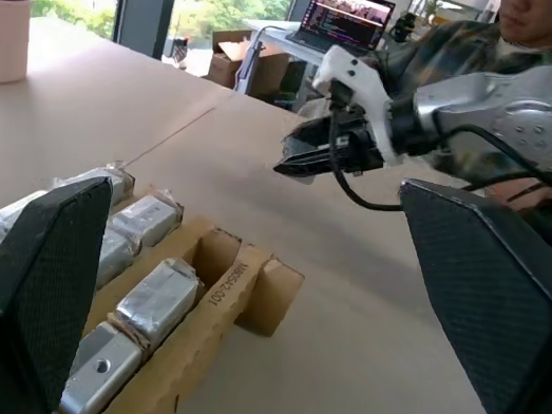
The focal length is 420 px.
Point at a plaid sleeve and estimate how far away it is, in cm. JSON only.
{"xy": [436, 55], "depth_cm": 98.4}
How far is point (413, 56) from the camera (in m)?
1.02
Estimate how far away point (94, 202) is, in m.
0.09
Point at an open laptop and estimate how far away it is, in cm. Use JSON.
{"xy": [346, 13], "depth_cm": 138.7}
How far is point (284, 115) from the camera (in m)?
0.64
